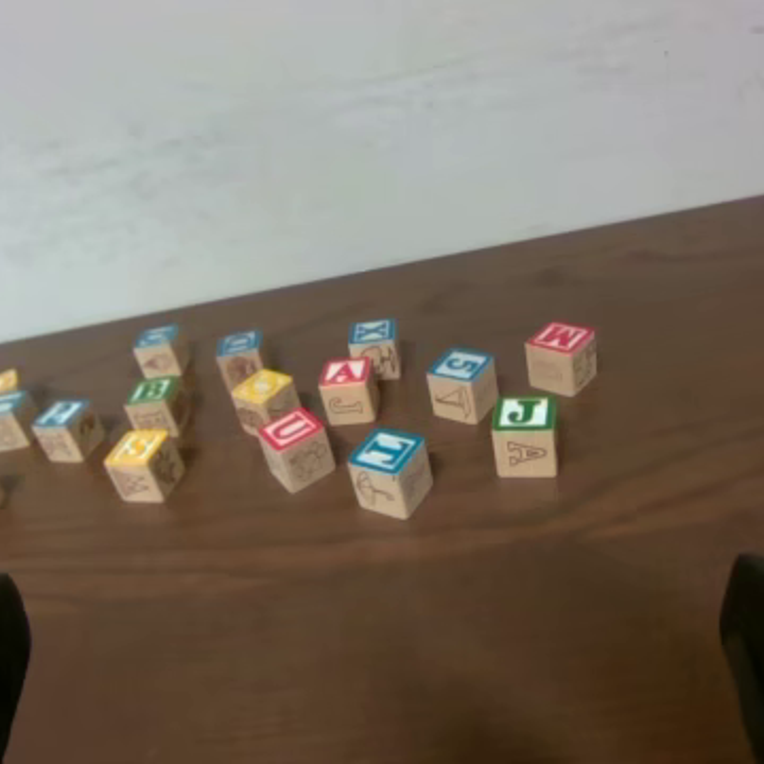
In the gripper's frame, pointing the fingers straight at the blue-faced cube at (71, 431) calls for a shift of 18.8cm left and 14.4cm down.
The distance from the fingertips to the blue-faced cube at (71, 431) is 39.6cm.
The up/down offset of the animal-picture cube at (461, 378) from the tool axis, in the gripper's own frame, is 9.0cm down.
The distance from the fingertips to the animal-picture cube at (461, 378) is 30.2cm.
